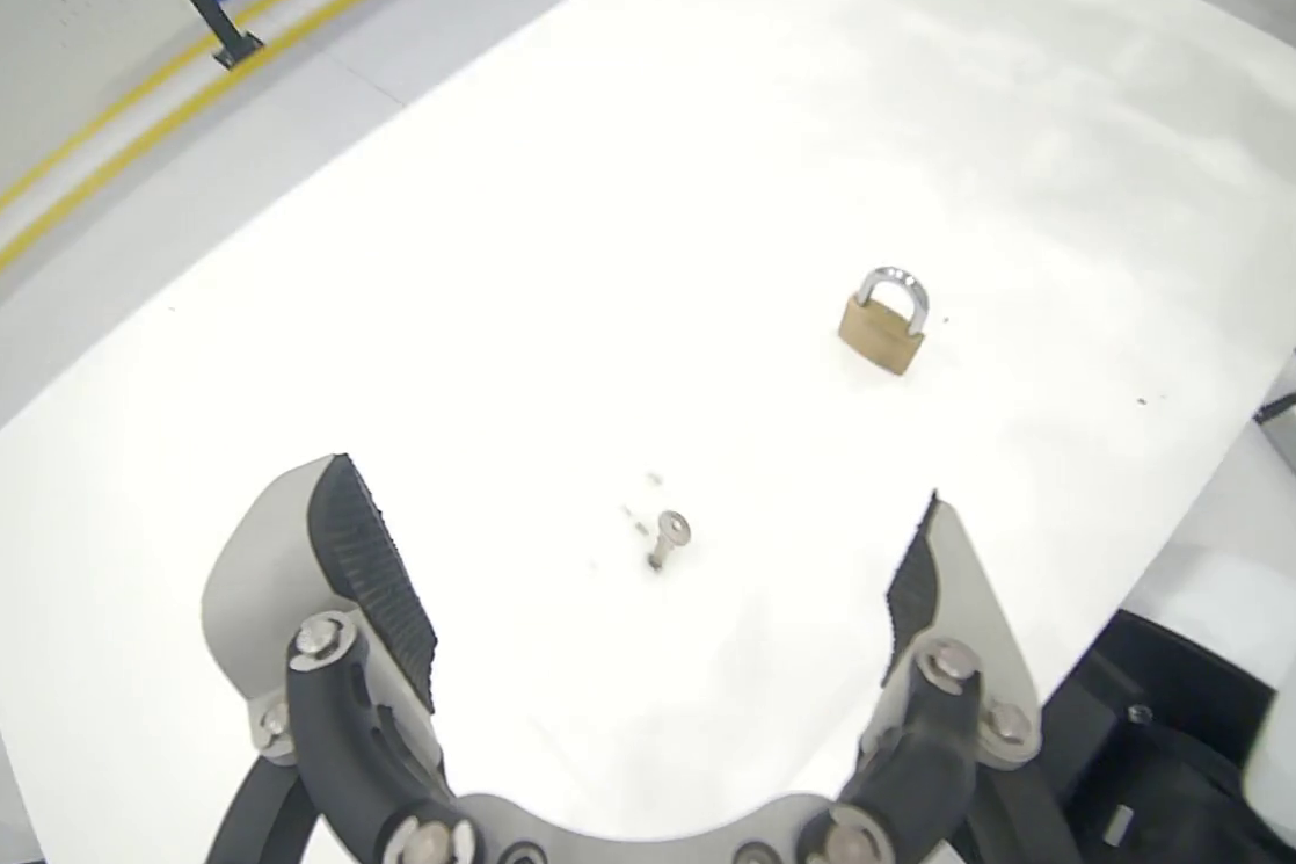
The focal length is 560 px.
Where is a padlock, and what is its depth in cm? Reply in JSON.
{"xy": [886, 325], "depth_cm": 28.9}
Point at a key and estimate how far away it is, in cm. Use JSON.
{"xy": [665, 536], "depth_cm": 28.9}
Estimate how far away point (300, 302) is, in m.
0.387
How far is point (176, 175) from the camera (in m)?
1.391
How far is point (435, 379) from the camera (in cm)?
34.9
